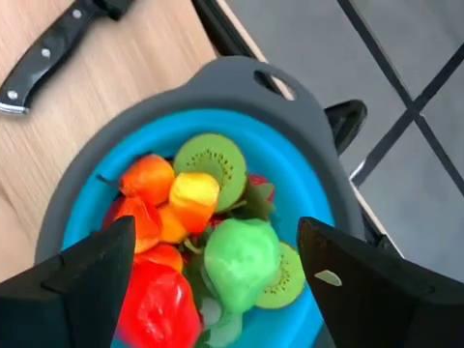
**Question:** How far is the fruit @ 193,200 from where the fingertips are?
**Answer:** 66 mm

